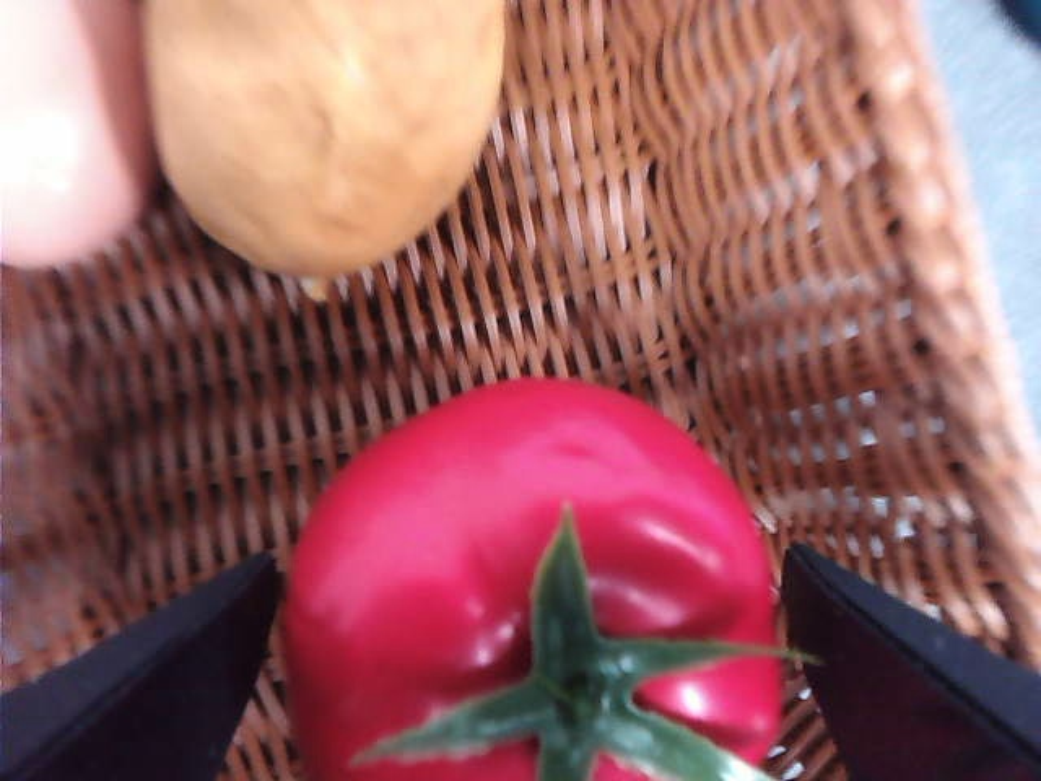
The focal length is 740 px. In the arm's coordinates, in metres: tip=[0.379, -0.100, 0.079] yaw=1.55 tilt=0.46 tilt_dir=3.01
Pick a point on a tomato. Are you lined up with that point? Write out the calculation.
Tomato: at (522, 588)
Going straight down, the gripper lands at: (538, 569)
Offset right in the image ≈ -0.004 m
Offset up in the image ≈ 0.002 m
Image right, in the arm's axes = (cos(yaw), sin(yaw)) = (cos(1.55), sin(1.55)) = (0.021, 1.000)
Image up, in the arm's axes = (-sin(yaw), cos(yaw)) = (-1.000, 0.021)
Move = offset right * image right + offset up * image up = -0.004 * (0.021, 1.000) + 0.002 * (-1.000, 0.021) = (-0.002, -0.004) m
Target = tip + move = (0.379, -0.100) + (-0.002, -0.004) = (0.377, -0.104) m
Distance to move = sqrt((-0.002)^2 + (-0.004)^2) = 0.004 m
Lined up (within 0.02 m)? 0.004 < 0.02, so yes
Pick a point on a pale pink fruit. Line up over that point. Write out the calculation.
Pale pink fruit: at (57, 132)
Going straight down, the gripper lands at: (538, 569)
Offset right in the image ≈ -0.082 m
Offset up in the image ≈ 0.074 m
Image right, in the arm's axes = (cos(yaw), sin(yaw)) = (cos(1.55), sin(1.55)) = (0.021, 1.000)
Image up, in the arm's axes = (-sin(yaw), cos(yaw)) = (-1.000, 0.021)
Move = offset right * image right + offset up * image up = -0.082 * (0.021, 1.000) + 0.074 * (-1.000, 0.021) = (-0.076, -0.080) m
Target = tip + move = (0.379, -0.100) + (-0.076, -0.080) = (0.303, -0.180) m
Distance to move = sqrt((-0.076)^2 + (-0.080)^2) = 0.110 m
Lined up to begin with (within 0.02 m)? 0.110 >= 0.02, so no
